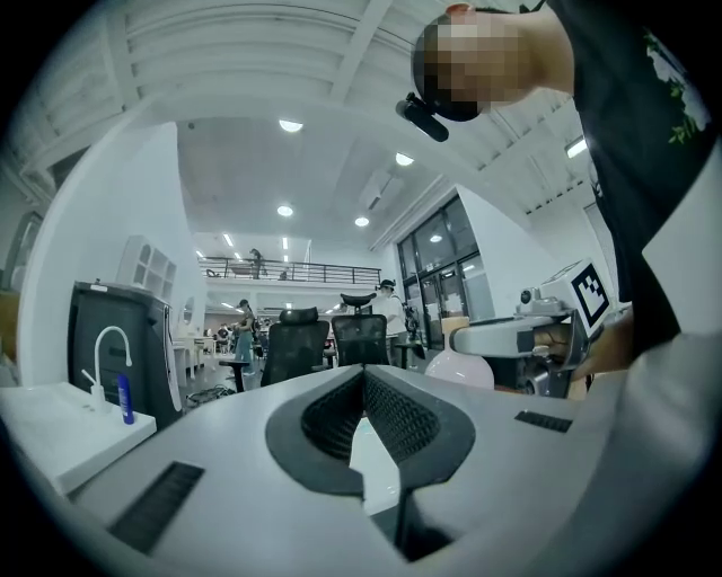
| pixel (485,206) depth estimate (m) | 3.3 |
| shallower of pixel (406,285) and pixel (241,148) | pixel (241,148) |
| depth of pixel (275,283) (m) | 5.5 |
| pixel (437,291) depth value (m) | 5.2 |
